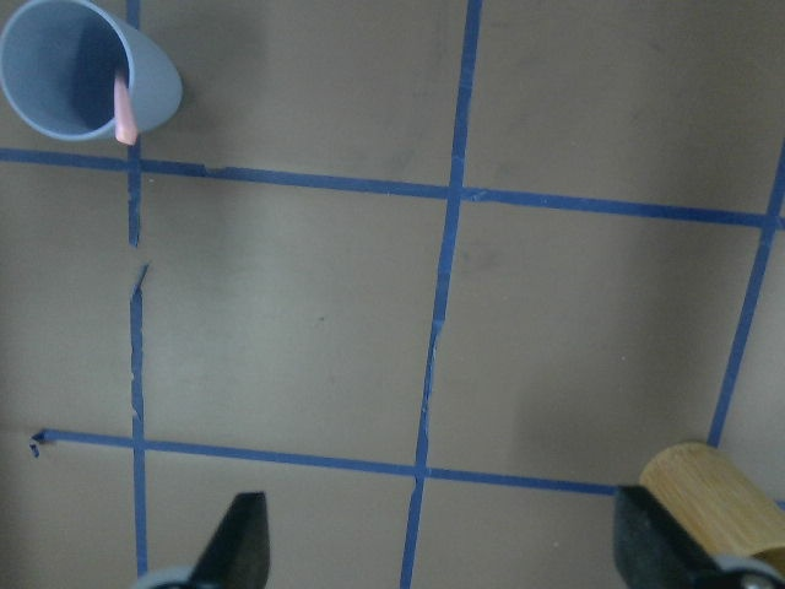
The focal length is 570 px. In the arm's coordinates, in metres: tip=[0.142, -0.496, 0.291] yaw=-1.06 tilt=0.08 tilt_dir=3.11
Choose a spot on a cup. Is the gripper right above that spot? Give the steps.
Cup: pixel (157, 88)
Going straight down, the gripper lands at: (426, 299)
Gap right in the image ≈ -0.170 m
Gap up in the image ≈ 0.154 m
Image right, in the arm's axes = (cos(yaw), sin(yaw)) = (cos(-1.06), sin(-1.06)) = (0.489, -0.872)
Image up, in the arm's axes = (-sin(yaw), cos(yaw)) = (0.872, 0.489)
Move = gap right × image right + gap up × image up = -0.170 × (0.489, -0.872) + 0.154 × (0.872, 0.489) = (0.051, 0.224) m
New position = tip + move = (0.142, -0.496) + (0.051, 0.224) = (0.193, -0.272) m
Length of the move = √(0.051² + 0.224²) = 0.230 m
Lined up (within 0.02 m)? 0.230 ≥ 0.02, so no
